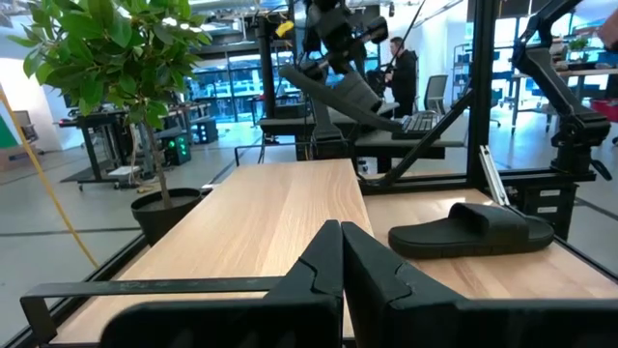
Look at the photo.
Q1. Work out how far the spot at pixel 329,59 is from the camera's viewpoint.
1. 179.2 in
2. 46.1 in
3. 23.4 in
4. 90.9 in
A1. 3.

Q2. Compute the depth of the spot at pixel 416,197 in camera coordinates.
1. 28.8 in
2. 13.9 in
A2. 1.

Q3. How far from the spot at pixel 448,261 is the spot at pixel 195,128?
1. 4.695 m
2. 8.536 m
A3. 1.

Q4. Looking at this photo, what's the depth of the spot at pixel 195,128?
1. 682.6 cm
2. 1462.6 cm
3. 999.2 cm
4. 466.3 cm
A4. 4.

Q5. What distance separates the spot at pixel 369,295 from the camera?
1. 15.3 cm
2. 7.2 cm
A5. 2.

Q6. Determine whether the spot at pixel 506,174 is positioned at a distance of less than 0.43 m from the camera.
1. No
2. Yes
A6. 1.

